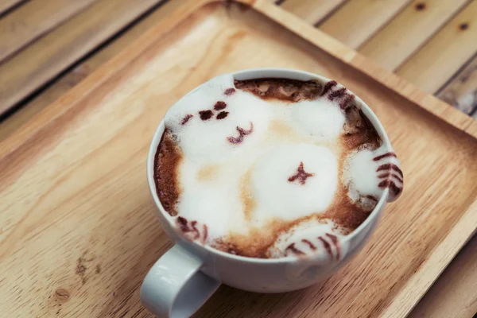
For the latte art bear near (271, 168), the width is 3.9 in.
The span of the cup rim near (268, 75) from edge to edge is 3.9 in.
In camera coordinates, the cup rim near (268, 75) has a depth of 13.4 in.
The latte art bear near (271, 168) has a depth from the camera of 12.2 in.
